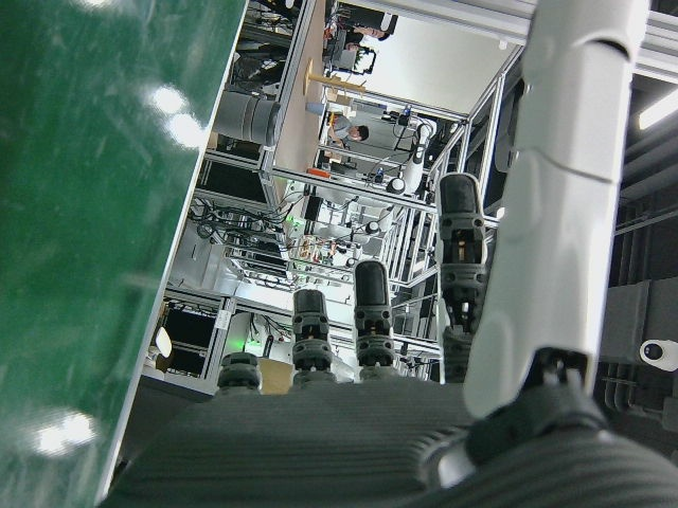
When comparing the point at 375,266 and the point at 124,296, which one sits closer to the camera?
the point at 124,296

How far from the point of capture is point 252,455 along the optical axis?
8.3 cm

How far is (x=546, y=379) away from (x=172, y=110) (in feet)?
0.604

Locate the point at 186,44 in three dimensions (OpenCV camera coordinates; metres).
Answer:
(-0.063, -0.088, 0.202)

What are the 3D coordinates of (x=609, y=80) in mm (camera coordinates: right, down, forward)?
(41, -27, 74)

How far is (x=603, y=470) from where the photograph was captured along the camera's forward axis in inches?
2.43

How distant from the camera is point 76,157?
139mm

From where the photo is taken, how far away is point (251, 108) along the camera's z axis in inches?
30.70

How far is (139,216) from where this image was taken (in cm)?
19.7

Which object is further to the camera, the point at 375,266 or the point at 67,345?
the point at 375,266

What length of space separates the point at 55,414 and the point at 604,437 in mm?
168

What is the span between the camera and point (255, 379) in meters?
0.190

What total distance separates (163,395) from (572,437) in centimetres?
43.3

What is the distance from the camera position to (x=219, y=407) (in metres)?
0.097

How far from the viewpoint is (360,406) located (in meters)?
0.094

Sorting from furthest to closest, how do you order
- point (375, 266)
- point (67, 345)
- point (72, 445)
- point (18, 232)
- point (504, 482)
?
1. point (375, 266)
2. point (72, 445)
3. point (67, 345)
4. point (18, 232)
5. point (504, 482)

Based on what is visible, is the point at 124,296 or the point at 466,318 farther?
the point at 124,296

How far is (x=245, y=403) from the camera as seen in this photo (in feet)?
0.318

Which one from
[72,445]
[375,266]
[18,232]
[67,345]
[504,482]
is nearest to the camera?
[504,482]

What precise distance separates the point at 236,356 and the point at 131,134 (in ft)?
0.295

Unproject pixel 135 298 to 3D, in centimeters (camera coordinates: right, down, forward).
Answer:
(-8.9, 1.8, 21.3)
